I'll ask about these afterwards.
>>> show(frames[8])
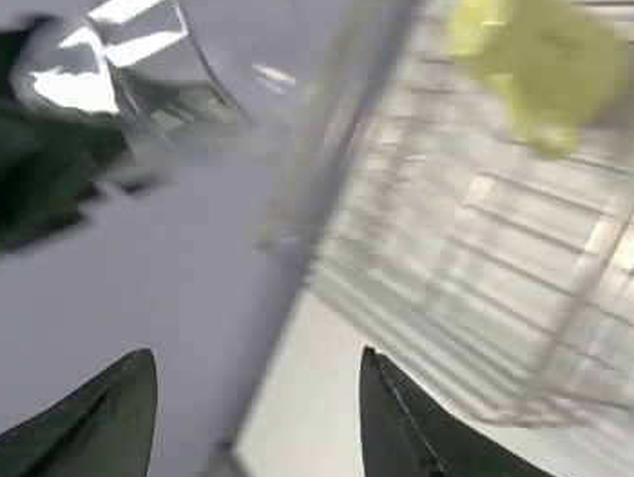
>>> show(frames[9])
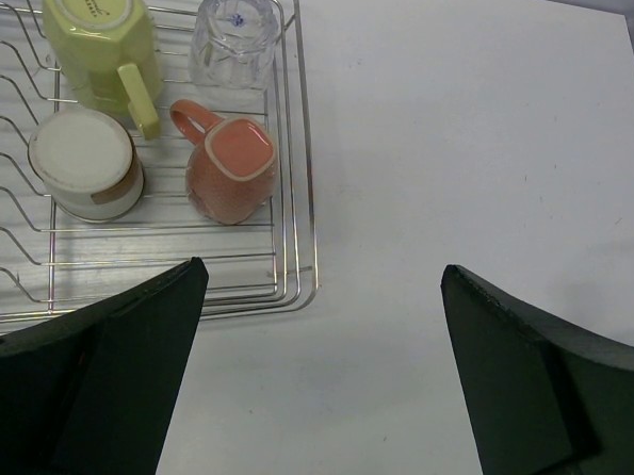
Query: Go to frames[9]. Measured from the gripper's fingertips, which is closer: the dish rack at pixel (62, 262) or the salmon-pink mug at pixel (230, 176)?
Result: The salmon-pink mug.
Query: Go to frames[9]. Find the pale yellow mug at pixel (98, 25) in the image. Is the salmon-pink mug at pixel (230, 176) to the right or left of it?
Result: Right.
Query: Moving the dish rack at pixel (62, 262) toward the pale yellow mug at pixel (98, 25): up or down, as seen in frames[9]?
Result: Up.
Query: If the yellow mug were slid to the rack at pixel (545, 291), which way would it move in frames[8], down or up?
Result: Down.
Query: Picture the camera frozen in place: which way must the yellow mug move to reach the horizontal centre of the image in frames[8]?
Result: Left.
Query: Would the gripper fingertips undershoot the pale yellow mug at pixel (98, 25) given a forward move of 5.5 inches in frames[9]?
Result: Yep.
